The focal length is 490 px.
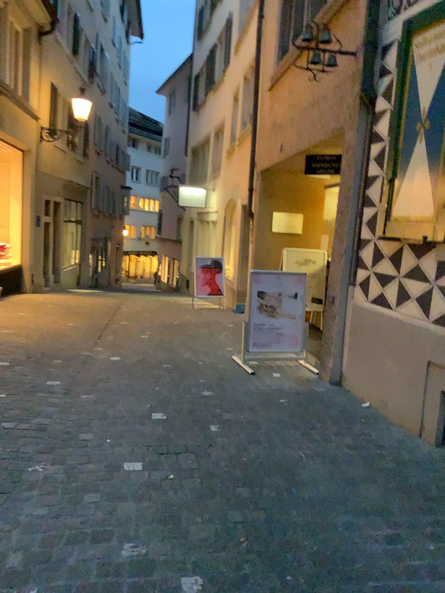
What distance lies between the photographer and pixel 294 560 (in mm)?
2037

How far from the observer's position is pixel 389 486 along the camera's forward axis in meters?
2.69

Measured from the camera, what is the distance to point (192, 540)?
2.12 m

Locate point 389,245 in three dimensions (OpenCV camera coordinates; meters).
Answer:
(1.33, -0.35, 3.88)

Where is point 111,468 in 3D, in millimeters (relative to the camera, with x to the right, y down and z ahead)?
(-613, 989, 2730)

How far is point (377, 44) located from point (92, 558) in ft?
13.9

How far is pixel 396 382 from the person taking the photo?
370cm

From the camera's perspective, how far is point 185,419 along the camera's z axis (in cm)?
355

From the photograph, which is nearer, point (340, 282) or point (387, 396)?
point (387, 396)

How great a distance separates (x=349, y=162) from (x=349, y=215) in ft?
1.59

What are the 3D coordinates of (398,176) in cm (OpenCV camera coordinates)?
(135, -87, 375)

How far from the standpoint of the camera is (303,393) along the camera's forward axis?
4.34 meters

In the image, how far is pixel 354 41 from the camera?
14.8 ft

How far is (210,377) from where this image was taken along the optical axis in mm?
4719

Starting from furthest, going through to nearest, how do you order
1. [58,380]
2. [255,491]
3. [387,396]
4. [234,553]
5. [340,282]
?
[340,282] → [58,380] → [387,396] → [255,491] → [234,553]

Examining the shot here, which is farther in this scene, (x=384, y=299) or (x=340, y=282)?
(x=340, y=282)

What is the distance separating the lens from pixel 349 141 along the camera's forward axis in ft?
14.5

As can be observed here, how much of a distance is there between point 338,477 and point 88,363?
2.89 m

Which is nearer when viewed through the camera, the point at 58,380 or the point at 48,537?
the point at 48,537

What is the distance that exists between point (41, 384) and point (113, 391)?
610mm

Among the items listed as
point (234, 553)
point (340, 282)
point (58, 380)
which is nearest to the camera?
point (234, 553)

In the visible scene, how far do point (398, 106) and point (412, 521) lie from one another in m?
2.92

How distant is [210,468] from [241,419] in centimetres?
86
